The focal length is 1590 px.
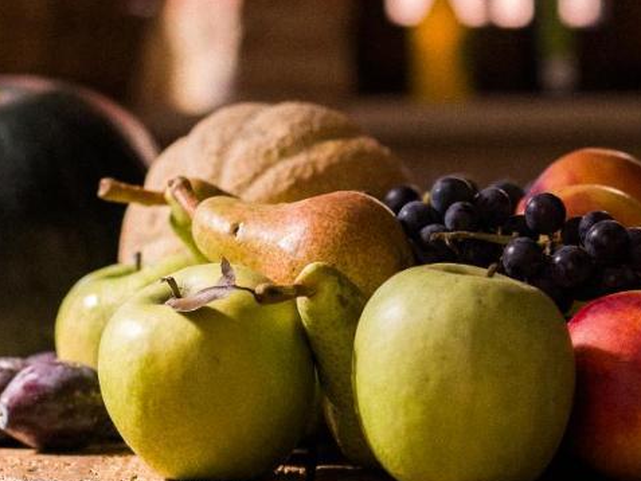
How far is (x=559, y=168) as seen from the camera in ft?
3.66

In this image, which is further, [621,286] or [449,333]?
[621,286]

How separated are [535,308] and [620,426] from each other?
0.09 m

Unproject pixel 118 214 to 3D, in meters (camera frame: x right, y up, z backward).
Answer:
(-0.18, 0.02, -1.40)

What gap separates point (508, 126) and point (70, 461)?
2.00 meters

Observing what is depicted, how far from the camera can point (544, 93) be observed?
3269mm

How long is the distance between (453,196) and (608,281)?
4.5 inches

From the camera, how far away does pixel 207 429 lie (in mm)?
841

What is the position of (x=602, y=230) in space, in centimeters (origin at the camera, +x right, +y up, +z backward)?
(17, 1, -94)

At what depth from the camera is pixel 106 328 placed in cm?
90

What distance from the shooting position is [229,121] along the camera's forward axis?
1181 millimetres

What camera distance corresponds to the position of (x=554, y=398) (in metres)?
0.81

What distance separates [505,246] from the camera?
97cm

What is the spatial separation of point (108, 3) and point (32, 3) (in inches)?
4.7

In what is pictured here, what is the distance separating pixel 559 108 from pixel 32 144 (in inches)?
67.2

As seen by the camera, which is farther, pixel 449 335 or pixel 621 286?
pixel 621 286

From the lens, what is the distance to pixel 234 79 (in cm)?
284

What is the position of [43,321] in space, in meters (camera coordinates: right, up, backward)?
(-0.23, -0.07, -1.33)

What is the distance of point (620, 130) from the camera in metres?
2.93

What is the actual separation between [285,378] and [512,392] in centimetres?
13
